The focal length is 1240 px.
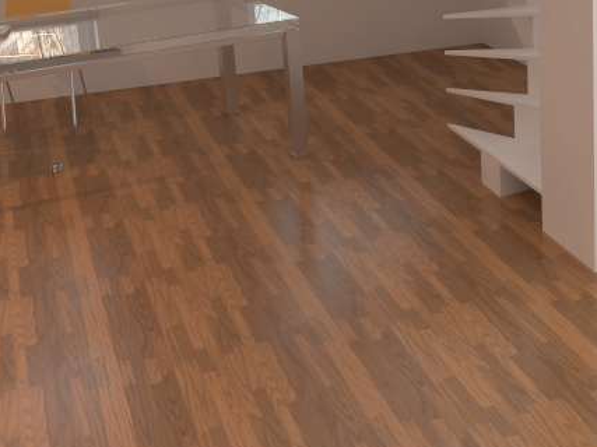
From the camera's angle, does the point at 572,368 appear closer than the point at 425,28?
Yes

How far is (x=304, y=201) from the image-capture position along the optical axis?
5.96 metres

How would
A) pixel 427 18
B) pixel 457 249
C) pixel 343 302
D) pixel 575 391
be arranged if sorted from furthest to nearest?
pixel 427 18, pixel 457 249, pixel 343 302, pixel 575 391

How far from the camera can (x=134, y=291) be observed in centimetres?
514

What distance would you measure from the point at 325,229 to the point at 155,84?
9.98 ft

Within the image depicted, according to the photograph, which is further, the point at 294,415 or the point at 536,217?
the point at 536,217

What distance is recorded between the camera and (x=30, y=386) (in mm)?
4453

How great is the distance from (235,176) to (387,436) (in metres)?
2.69

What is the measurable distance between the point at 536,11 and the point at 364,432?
2875mm

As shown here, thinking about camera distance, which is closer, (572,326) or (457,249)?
(572,326)

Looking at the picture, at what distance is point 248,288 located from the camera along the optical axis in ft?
16.6

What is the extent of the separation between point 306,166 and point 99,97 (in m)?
2.17

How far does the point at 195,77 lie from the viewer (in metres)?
8.34

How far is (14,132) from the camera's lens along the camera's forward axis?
7.47 m

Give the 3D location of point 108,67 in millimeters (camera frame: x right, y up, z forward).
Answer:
(-1239, 1022, 8172)

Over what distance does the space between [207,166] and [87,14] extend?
1109 millimetres

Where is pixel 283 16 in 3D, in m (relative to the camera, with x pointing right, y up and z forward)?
(-0.08, 1.08, 6.43)

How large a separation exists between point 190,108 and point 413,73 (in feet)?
4.91

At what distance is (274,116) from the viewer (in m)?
7.37

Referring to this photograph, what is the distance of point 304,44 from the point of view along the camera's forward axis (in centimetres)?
843

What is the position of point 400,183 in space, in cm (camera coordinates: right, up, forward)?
(50, 20, 609)

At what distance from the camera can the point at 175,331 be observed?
15.6 ft

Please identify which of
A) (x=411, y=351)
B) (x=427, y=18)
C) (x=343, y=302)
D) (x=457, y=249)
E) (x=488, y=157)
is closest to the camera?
(x=411, y=351)
